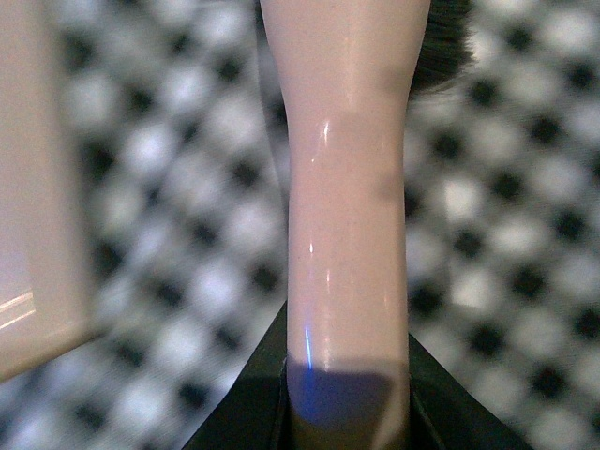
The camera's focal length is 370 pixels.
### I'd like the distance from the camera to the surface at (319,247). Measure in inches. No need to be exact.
3 inches

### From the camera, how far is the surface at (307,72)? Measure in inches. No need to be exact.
3 inches

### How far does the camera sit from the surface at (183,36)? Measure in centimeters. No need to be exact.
13 centimeters

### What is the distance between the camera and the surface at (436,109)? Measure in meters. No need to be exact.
0.13 meters

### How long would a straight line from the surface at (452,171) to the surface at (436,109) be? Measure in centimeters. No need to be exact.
2 centimeters

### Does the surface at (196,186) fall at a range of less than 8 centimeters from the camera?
Nope

